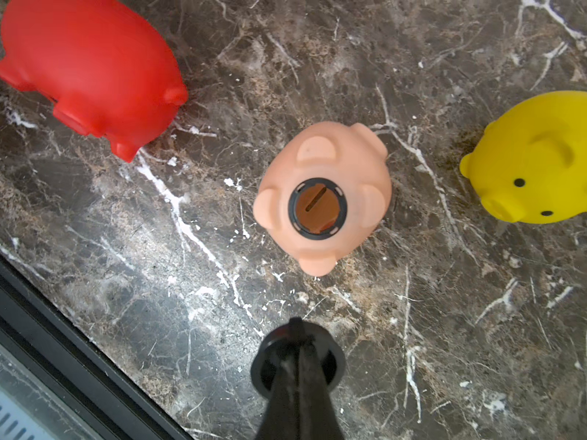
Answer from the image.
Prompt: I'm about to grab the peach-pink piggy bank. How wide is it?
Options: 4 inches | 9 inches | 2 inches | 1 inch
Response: 4 inches

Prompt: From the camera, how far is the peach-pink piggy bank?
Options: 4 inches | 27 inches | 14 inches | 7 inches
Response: 7 inches

